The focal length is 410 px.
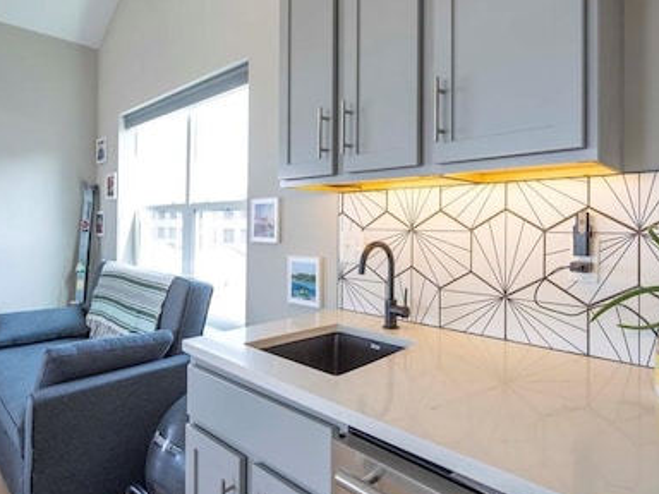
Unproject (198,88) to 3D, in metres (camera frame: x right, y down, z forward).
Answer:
(-0.81, -1.01, 2.65)

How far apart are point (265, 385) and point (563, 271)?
0.86 m

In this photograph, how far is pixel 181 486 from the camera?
152 centimetres

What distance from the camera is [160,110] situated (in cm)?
305

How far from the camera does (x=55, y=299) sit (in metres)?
3.75

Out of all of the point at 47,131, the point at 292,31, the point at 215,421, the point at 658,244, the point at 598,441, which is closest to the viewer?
the point at 598,441

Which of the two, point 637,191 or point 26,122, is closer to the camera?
point 637,191

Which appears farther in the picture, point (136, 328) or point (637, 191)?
point (136, 328)

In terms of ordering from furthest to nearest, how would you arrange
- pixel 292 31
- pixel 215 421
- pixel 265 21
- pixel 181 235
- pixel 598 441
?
pixel 181 235 → pixel 265 21 → pixel 292 31 → pixel 215 421 → pixel 598 441

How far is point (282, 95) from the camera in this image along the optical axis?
154 cm

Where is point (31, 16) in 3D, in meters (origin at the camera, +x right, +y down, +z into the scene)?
(-2.31, -1.82, 3.38)

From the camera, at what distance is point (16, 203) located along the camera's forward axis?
351cm

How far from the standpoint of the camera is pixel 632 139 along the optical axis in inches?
39.2

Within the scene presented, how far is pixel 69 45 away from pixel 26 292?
2.11 meters

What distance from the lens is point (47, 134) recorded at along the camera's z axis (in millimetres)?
3627

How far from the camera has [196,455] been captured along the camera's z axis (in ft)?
4.18

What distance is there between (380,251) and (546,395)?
854mm

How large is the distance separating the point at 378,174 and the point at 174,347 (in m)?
1.47

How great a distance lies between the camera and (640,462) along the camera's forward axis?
1.94 feet

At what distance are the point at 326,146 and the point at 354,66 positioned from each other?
0.27 meters

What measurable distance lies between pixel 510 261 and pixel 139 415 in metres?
1.62

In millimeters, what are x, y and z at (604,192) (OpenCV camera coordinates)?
(748, -148, 1051)

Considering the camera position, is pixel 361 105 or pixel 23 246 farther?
pixel 23 246
